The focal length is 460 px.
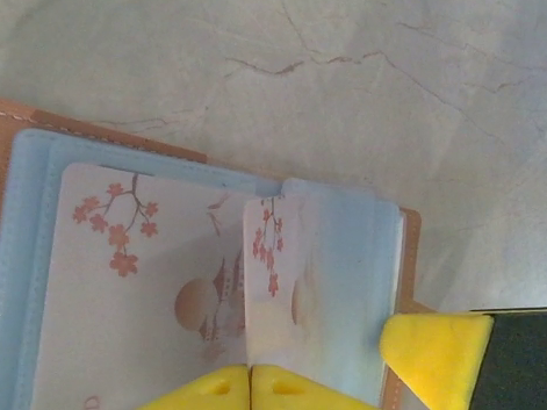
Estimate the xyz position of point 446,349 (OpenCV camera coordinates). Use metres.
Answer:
(0.051, 0.043, 0.137)

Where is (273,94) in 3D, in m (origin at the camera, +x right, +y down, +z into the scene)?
(0.000, -0.033, 0.138)

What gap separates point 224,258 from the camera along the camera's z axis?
122 mm

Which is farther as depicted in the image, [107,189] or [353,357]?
[353,357]

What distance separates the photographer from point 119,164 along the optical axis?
10.4 cm

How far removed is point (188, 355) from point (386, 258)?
0.289 feet

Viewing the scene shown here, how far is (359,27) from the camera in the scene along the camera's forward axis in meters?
0.162

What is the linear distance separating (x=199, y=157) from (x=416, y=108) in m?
0.102

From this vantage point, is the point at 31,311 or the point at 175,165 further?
the point at 175,165

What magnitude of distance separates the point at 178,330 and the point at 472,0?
0.632ft

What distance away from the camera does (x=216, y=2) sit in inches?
4.89

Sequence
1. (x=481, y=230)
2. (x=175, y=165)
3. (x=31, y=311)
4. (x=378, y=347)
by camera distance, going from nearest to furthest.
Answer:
(x=31, y=311)
(x=175, y=165)
(x=378, y=347)
(x=481, y=230)

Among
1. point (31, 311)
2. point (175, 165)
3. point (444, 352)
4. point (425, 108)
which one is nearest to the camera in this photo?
point (31, 311)

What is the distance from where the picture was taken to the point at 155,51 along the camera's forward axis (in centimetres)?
11.3

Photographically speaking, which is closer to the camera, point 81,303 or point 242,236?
point 81,303

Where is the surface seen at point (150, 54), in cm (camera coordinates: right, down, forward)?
(-3.1, -3.7, 11.2)

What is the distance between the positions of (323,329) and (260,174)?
0.173 ft

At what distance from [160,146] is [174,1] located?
0.038 m

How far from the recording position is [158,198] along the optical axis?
107 millimetres

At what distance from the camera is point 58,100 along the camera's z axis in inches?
3.88

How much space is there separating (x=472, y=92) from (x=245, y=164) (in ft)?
0.434

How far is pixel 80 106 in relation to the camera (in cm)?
10.2

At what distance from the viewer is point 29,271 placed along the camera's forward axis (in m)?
0.086
